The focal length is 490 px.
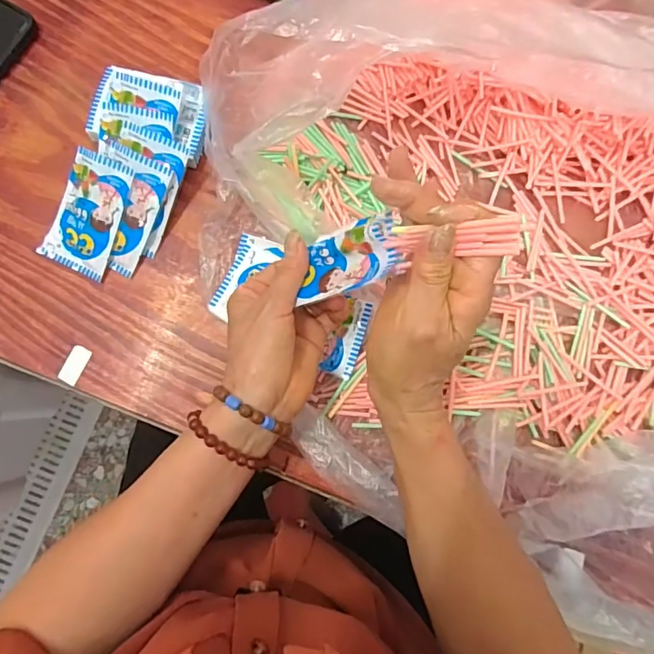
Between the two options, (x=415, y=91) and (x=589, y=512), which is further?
(x=415, y=91)

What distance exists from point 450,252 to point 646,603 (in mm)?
312

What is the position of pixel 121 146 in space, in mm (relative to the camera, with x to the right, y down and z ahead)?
(-180, -158, 407)

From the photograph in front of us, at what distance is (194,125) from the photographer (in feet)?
1.398

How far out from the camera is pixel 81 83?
0.452m

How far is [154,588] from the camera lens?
31.9cm

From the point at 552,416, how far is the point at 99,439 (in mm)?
917

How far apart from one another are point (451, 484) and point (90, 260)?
34.1cm

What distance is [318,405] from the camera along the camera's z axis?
0.421 m

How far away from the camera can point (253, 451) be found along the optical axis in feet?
1.071

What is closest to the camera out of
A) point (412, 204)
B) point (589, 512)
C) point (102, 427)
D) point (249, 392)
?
point (412, 204)

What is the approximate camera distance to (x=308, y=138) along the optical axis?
44.6cm

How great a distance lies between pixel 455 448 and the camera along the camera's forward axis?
12.62 inches

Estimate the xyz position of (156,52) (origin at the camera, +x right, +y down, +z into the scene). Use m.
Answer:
(-0.170, -0.273, 0.458)

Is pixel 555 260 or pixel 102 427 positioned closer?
pixel 555 260

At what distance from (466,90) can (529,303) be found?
20.2cm

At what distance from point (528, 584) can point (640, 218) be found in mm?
328

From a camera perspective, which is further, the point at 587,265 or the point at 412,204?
the point at 587,265

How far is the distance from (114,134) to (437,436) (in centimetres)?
35.9

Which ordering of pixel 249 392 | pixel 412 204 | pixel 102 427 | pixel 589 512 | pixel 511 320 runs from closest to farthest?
pixel 412 204 → pixel 249 392 → pixel 589 512 → pixel 511 320 → pixel 102 427

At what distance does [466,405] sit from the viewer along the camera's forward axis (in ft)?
1.381

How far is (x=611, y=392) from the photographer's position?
0.433m

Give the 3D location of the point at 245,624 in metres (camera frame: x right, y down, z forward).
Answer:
(-0.051, 0.179, 0.311)
